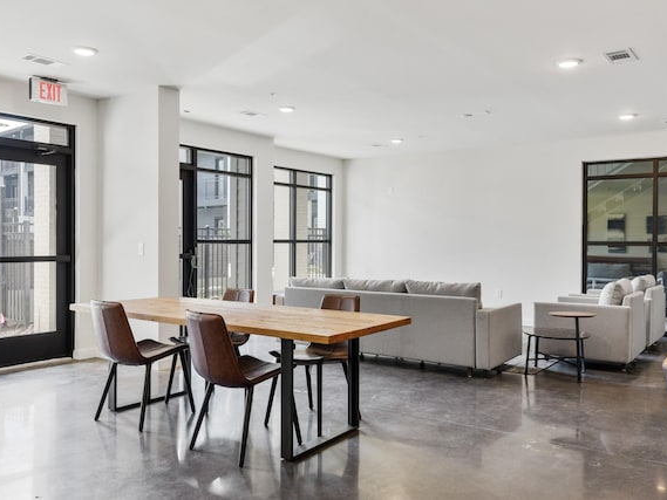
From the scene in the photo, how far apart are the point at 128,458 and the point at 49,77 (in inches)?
147

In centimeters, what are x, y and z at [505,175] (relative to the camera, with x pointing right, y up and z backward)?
(264, 115, -906)

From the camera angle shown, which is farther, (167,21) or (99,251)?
(99,251)

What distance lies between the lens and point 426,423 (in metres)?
4.00

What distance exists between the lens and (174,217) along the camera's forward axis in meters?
5.79

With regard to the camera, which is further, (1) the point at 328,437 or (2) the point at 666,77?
(2) the point at 666,77

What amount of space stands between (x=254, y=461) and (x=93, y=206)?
3.92 meters

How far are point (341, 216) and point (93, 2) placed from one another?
286 inches

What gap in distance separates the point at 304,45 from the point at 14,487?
11.3ft

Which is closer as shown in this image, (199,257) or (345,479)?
(345,479)

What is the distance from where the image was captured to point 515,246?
29.5ft

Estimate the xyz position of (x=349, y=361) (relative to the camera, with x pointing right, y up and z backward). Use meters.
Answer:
(0.11, -0.72, -3.80)

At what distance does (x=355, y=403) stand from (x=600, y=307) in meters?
2.94

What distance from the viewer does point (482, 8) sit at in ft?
12.4

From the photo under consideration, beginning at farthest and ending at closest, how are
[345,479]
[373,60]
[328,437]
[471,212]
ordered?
[471,212]
[373,60]
[328,437]
[345,479]

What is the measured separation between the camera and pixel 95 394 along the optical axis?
4679 mm

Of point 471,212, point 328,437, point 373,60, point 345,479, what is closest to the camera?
point 345,479

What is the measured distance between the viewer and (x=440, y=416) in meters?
4.16

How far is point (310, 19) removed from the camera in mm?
3955

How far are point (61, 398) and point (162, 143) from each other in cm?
251

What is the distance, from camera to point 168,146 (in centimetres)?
573

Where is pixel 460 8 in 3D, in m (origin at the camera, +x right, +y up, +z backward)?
(0.81, 1.55, -3.78)

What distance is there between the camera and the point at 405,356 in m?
5.72
